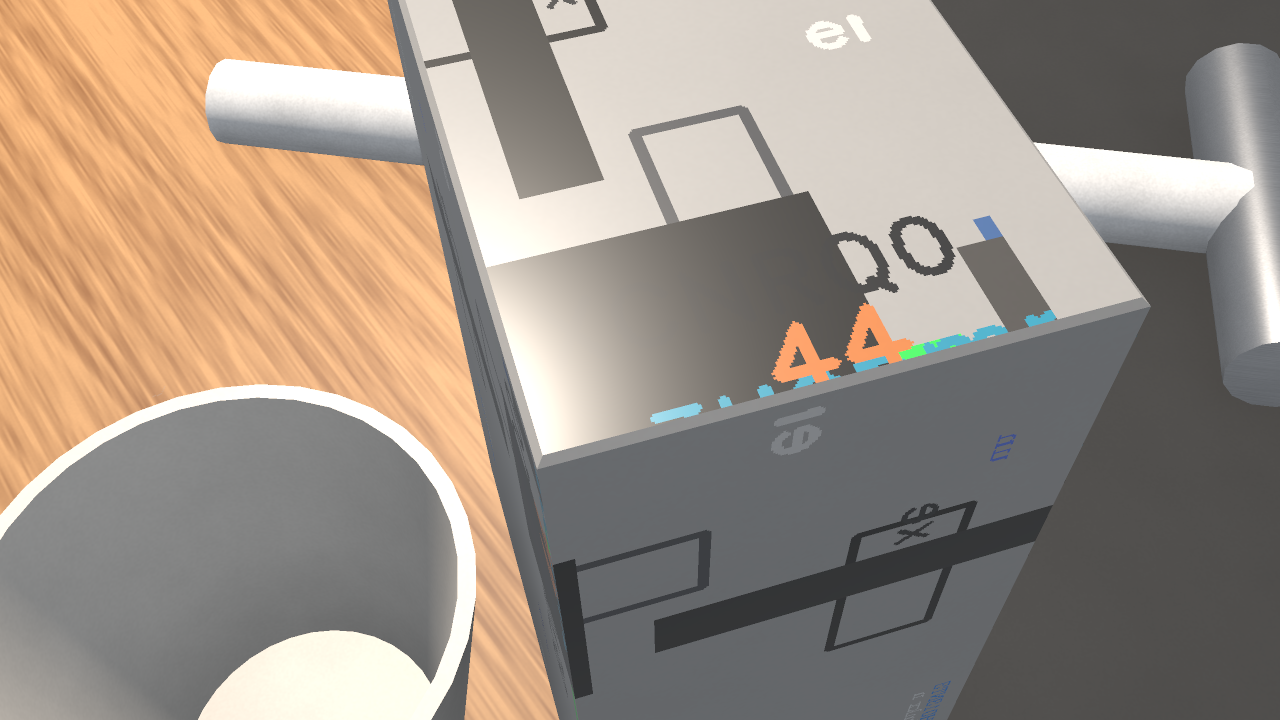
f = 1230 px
### More than 200 mm between the camera and the spot at [2, 168]?
(a) No (b) Yes
(b)

### Depth of the spot at [686, 97] from the viewer?
(a) 82 mm (b) 48 mm (c) 139 mm
(c)

### What's the spatial distance between the spot at [812, 107] and the spot at [1212, 206]?
(a) 155 mm (b) 226 mm
(b)

